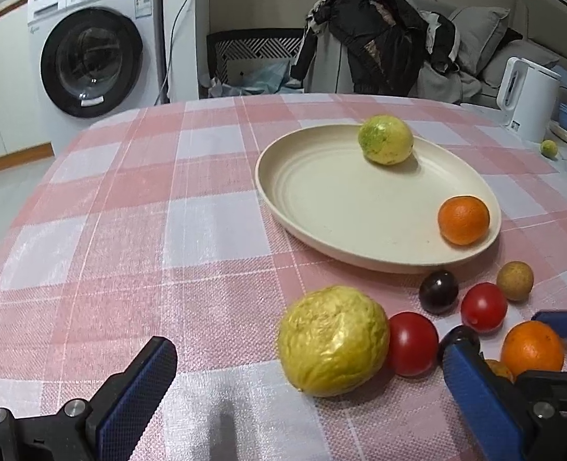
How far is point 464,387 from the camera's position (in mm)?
83

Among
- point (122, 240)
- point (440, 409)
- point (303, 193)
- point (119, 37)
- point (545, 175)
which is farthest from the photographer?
point (119, 37)

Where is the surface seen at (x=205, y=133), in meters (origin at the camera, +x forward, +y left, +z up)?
(0.354, 0.092, 0.113)

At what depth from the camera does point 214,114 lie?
40.2cm

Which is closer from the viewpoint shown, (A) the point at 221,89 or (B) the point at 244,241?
(B) the point at 244,241

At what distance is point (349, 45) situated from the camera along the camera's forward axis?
99.5cm

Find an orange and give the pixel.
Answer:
(462, 221)

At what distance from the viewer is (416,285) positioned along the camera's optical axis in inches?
8.03

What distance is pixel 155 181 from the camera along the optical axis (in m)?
0.274

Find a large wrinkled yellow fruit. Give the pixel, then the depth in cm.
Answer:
(332, 341), 12.3 cm

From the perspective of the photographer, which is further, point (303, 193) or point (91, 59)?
point (91, 59)

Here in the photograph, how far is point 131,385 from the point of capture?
0.261 ft

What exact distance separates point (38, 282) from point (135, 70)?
4.330ft

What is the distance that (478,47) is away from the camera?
1.371 metres

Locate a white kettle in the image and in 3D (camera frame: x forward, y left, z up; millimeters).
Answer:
[527, 99], at (707, -733, 420)

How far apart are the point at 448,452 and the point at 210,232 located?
19.9cm

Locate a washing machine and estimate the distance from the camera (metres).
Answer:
(95, 56), 1.216 metres

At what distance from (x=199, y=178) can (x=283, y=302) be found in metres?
0.150

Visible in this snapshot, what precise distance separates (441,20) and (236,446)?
6.268ft

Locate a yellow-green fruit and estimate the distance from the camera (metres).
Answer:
[385,139], 0.292 metres

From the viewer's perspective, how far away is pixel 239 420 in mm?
126

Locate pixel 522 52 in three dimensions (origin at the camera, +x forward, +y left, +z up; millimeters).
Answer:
(1282, -1376, 1095)

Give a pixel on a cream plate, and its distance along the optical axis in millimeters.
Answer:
[350,201], 261 millimeters
